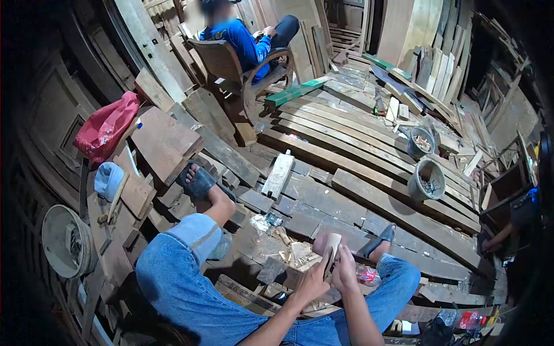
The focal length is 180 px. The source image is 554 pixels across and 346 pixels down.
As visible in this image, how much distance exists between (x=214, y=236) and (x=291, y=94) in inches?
51.01

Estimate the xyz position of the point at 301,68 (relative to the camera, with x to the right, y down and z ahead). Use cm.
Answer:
(19.3, -98.7, 149.6)

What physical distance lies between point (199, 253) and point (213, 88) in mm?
1381

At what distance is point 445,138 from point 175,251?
2126 mm

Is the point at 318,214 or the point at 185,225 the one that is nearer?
the point at 185,225

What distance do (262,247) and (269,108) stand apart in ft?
3.588

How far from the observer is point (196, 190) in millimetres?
599

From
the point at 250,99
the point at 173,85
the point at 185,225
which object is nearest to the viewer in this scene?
the point at 185,225

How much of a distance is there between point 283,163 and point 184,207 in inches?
29.21

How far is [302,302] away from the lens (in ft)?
1.208

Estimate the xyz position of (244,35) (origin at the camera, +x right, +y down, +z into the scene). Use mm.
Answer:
(-205, -765, 770)

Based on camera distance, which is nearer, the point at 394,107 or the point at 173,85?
the point at 173,85

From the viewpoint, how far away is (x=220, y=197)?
0.607m

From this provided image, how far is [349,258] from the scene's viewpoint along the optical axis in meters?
0.426

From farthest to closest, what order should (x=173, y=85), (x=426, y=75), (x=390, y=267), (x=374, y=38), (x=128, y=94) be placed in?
1. (x=374, y=38)
2. (x=426, y=75)
3. (x=173, y=85)
4. (x=128, y=94)
5. (x=390, y=267)

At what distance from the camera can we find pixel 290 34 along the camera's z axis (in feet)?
3.213

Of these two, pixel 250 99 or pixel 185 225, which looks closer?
pixel 185 225

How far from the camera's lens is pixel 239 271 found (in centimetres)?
136.5

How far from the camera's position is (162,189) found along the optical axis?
0.592 m

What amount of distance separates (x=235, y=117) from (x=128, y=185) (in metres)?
1.076

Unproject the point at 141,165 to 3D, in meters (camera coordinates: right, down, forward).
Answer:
(-0.689, -0.030, 0.677)

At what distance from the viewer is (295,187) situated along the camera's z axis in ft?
3.946

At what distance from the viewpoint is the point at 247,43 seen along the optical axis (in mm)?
812
